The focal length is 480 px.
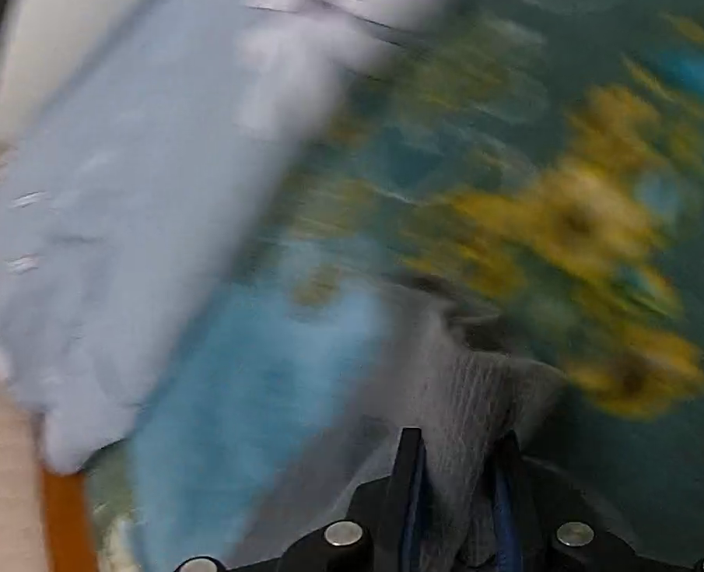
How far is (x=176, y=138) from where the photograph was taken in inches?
18.31

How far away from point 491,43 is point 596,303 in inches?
5.81

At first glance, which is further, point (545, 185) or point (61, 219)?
point (61, 219)

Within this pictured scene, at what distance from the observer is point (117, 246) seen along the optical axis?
58.1cm

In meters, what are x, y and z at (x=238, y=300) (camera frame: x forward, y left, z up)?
(0.391, 0.095, -0.011)

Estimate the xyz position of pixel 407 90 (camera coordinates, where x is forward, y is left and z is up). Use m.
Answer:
(0.260, -0.028, 0.114)

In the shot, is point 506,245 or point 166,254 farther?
point 166,254

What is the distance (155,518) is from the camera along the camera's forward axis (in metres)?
0.546

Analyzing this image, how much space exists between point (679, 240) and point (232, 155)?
1.019 ft

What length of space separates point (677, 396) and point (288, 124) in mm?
262

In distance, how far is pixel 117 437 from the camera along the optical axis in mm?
601

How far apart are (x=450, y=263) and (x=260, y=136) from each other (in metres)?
0.179

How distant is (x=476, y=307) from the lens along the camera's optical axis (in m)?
0.196

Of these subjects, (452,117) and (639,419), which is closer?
(639,419)

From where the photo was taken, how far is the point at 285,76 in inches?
11.75

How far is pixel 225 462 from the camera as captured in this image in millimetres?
383

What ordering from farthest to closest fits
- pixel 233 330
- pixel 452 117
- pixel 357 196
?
1. pixel 233 330
2. pixel 357 196
3. pixel 452 117

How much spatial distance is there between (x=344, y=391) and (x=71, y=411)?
2.308 feet

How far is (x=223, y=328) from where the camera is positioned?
1.349ft

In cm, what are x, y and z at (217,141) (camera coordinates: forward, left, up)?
(37.9, 11.7, 12.0)

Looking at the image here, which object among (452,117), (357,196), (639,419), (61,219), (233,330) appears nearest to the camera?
(639,419)

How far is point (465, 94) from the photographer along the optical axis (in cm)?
22.3

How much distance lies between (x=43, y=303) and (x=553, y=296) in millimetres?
833
